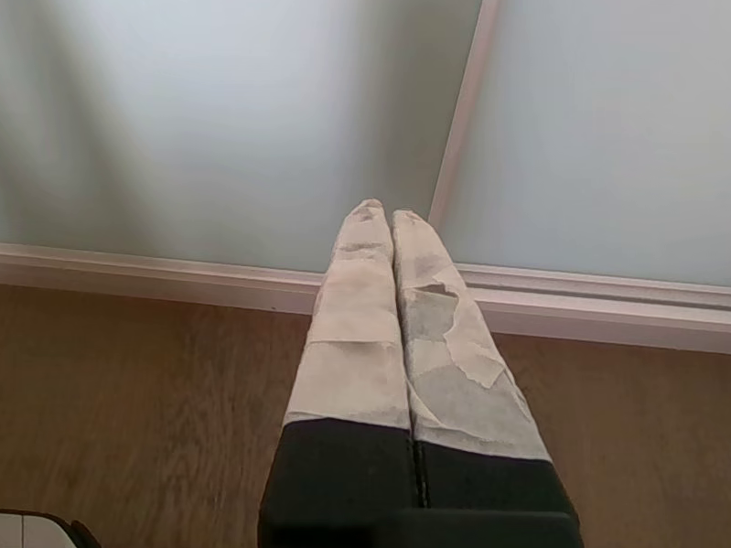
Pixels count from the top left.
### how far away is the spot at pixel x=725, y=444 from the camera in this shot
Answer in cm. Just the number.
82.6

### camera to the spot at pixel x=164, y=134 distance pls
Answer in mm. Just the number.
611

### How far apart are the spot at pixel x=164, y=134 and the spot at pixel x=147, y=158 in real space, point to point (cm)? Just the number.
4.8

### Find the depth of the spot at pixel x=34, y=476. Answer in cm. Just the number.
69.8

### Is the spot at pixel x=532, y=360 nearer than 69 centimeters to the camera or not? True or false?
false

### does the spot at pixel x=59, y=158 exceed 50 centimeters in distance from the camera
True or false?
true

